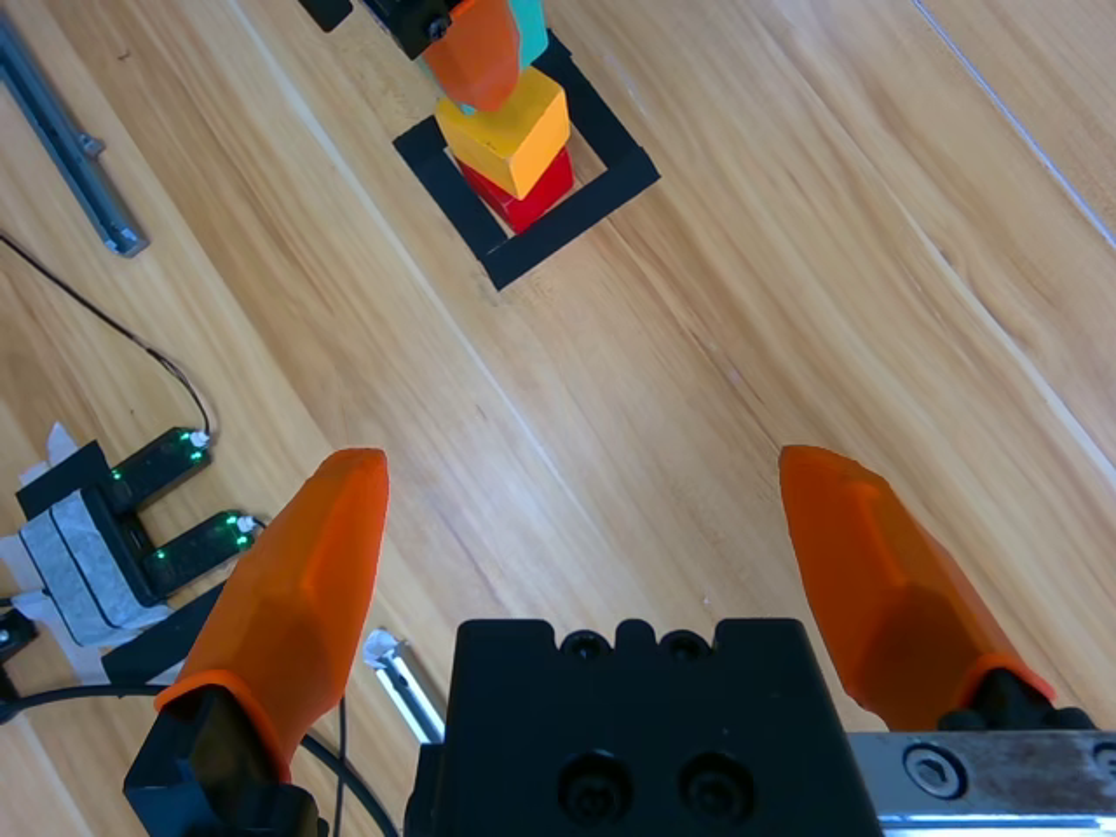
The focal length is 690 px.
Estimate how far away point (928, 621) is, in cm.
10.0
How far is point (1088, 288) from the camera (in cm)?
32.7
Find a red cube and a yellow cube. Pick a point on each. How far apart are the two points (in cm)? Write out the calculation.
Red cube: pixel (520, 213), depth ≈ 33.8 cm
Yellow cube: pixel (510, 143), depth ≈ 27.5 cm
Gap in the image plane ≈ 0.8 cm
Depth gap = 33.8 - 27.5 = 6.3 cm
Straight-line distance = sqrt(gap in the image plane^2 + depth gap^2) = sqrt(0.8^2 + 6.3^2) = 6.4 cm
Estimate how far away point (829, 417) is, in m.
0.336
